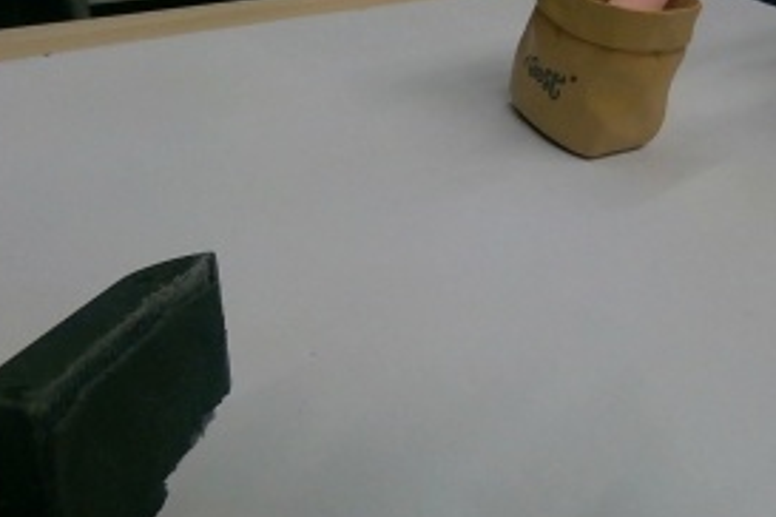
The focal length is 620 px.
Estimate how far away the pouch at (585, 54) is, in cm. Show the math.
Real size ~ 7.6 cm
Edge pixels: (524, 34), (670, 83)
Size in the image = sqrt((670 - 524)**2 + (83 - 34)**2) = 154 px
Depth = focal length * real size / size in the image = 620 * 7.6 / 154 = 30.6 cm
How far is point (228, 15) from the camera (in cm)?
45.1
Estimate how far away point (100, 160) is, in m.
0.261
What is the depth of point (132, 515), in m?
0.067
